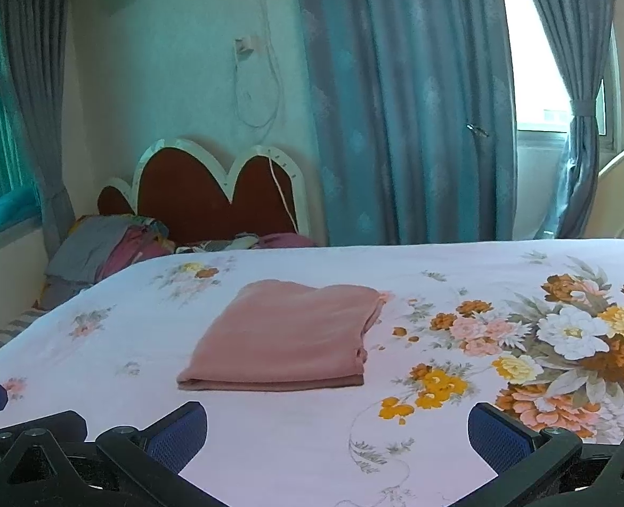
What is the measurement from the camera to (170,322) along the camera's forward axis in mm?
677

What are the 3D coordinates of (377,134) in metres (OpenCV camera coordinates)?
(0.267, -0.507, 1.594)

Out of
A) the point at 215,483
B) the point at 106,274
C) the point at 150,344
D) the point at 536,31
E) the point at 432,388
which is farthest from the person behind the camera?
the point at 106,274

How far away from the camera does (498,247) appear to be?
807 mm

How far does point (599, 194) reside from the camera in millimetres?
1363

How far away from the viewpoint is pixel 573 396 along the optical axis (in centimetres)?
33.6

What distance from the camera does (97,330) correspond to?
0.668m

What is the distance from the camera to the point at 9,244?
1.742m

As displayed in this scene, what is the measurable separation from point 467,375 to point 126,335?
56.0cm

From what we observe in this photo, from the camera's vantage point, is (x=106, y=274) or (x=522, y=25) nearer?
(x=522, y=25)

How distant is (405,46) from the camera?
1427 millimetres

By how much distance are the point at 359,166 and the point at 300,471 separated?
4.803 feet

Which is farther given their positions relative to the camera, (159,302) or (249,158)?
(249,158)

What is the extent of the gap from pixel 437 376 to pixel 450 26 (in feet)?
4.771

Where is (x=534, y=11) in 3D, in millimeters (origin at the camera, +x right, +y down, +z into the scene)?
(864, -1031, 1204)

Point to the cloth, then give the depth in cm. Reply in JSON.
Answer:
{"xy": [286, 336], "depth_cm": 50.8}

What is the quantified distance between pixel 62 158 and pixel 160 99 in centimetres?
74.0

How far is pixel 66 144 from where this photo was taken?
6.735ft
